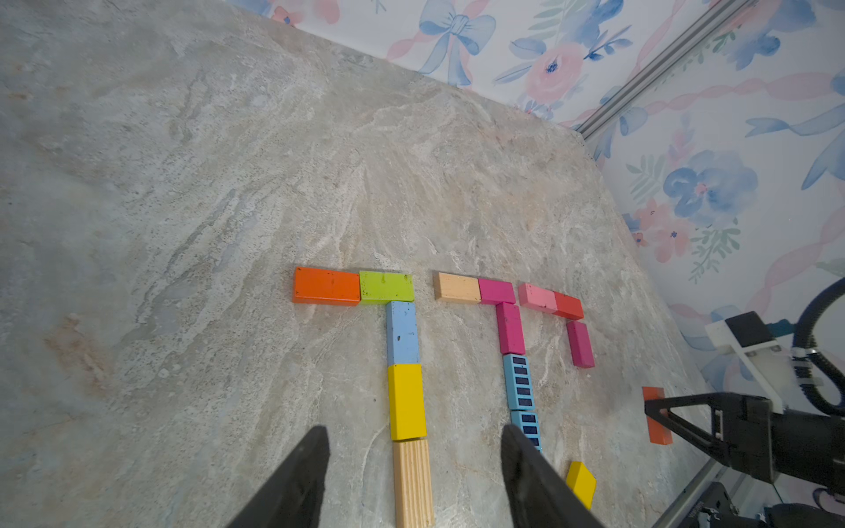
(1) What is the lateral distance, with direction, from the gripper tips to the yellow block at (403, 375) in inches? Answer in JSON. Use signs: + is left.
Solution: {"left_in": 0.5}
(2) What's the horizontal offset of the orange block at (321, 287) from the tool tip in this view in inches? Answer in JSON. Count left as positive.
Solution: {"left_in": 3.5}
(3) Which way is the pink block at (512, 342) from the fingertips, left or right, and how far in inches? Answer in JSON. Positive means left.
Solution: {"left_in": -4.7}
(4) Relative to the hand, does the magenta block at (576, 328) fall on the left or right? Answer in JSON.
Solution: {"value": "right"}
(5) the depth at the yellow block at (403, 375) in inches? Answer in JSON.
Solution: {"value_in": 11.2}
